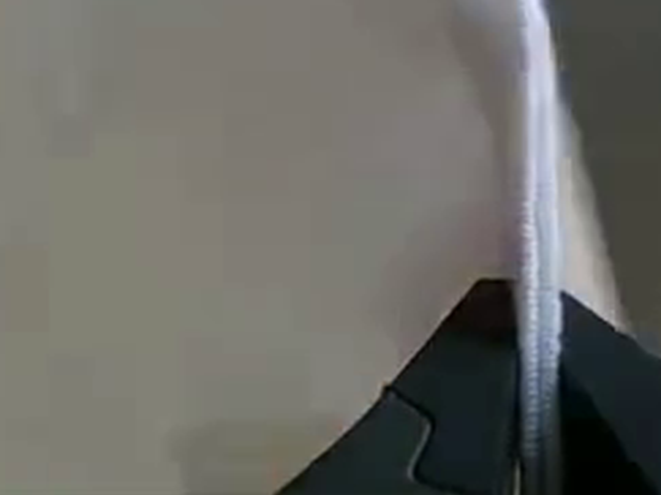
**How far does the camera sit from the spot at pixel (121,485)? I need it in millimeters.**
About 220 millimeters.

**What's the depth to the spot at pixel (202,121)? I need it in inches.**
About 8 inches.

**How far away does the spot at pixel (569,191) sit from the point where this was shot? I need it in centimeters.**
About 24 centimeters.

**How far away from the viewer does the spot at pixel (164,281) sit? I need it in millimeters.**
About 214 millimeters.

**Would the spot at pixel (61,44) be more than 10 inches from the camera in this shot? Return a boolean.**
False

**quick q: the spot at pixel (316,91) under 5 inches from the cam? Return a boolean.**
False

